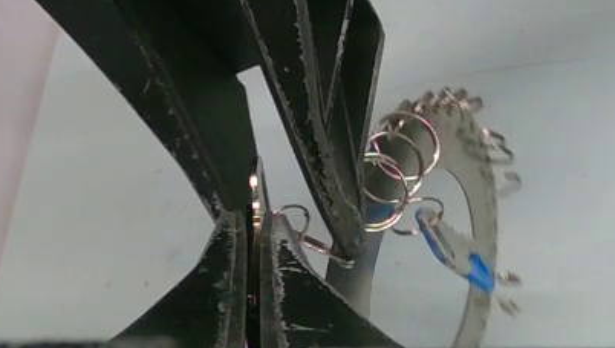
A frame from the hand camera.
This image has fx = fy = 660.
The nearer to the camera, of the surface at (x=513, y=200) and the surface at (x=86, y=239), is the surface at (x=513, y=200).
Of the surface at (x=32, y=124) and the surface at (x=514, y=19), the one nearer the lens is the surface at (x=514, y=19).
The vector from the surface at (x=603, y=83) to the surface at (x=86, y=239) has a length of 48 cm.
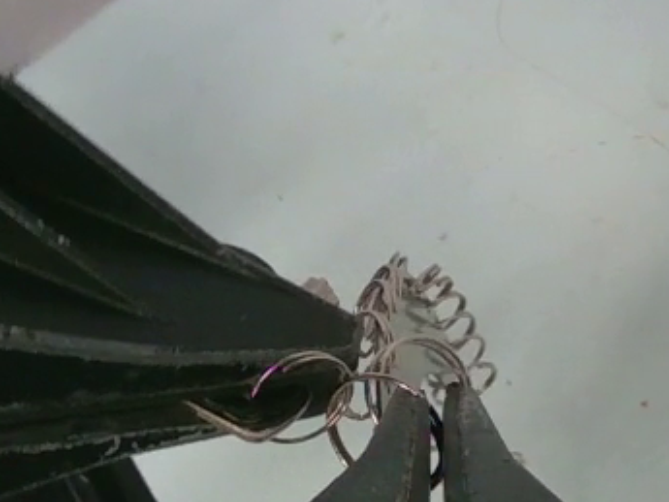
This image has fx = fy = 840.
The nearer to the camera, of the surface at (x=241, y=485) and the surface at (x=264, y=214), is the surface at (x=241, y=485).
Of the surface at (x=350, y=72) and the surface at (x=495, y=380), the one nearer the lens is the surface at (x=495, y=380).
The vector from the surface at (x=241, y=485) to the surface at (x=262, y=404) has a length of 28 cm.
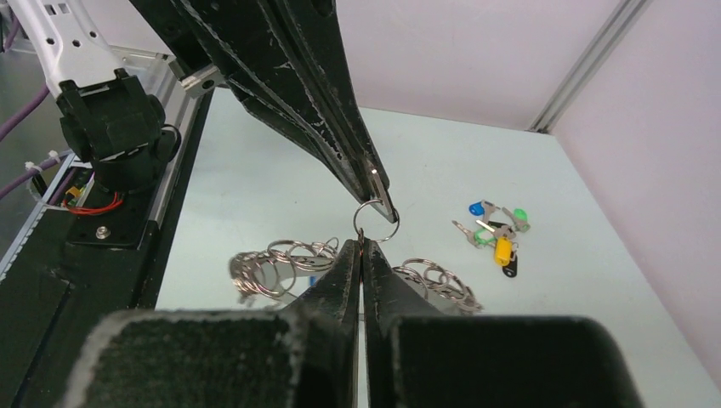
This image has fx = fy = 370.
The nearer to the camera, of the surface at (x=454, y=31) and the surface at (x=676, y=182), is the surface at (x=676, y=182).
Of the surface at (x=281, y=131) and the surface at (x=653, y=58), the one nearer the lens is the surface at (x=281, y=131).
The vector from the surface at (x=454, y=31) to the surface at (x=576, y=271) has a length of 46 cm.
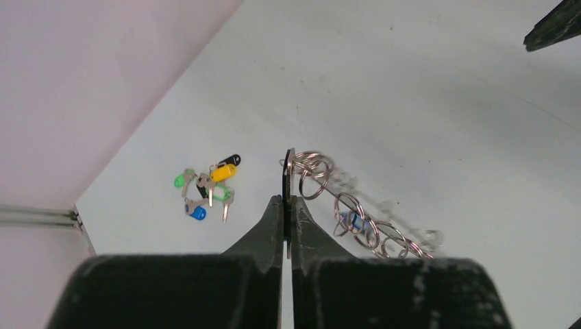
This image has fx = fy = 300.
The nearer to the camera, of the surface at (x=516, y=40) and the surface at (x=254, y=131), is the surface at (x=516, y=40).
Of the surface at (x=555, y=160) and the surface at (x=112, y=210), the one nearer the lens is the surface at (x=555, y=160).
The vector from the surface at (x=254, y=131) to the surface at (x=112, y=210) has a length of 35 cm.
